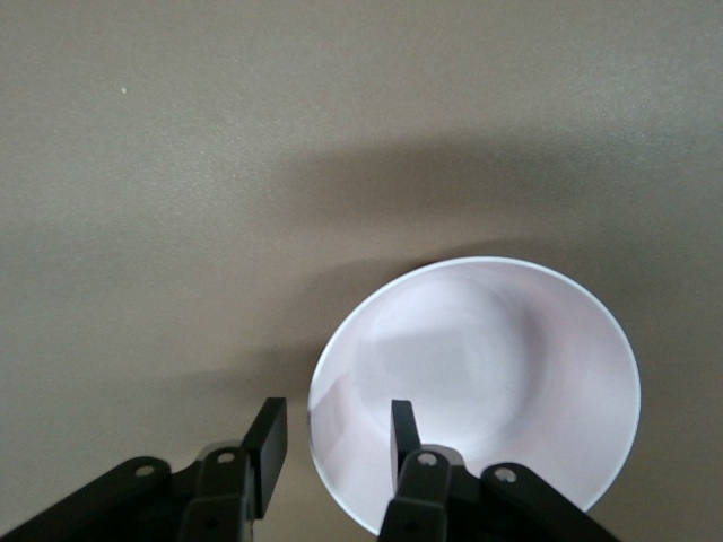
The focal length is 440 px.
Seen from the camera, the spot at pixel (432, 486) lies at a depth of 4 in.
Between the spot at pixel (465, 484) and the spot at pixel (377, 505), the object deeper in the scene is the spot at pixel (377, 505).
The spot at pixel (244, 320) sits 7 in from the camera.
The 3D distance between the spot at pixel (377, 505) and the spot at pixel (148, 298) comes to 5 in.
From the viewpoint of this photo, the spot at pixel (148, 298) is 7 in away.
